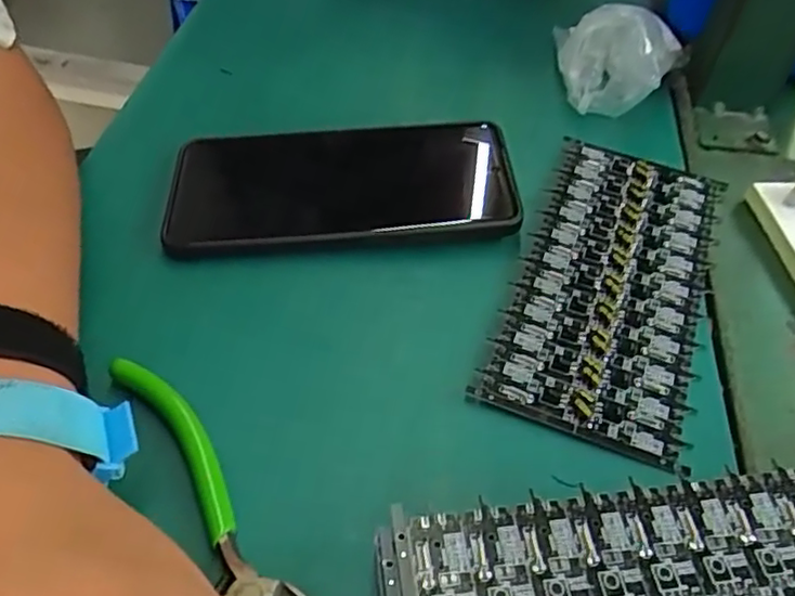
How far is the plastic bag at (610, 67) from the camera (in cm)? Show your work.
Edges: (555, 54), (683, 54)
Real size ≈ 7.0 cm
Size in pixels = 683 − 555 = 128 px
Focal length ≈ 670 px
Distance = focal length × real size ÷ size in pixels = 670 × 7.0 ÷ 128 = 36.6 cm
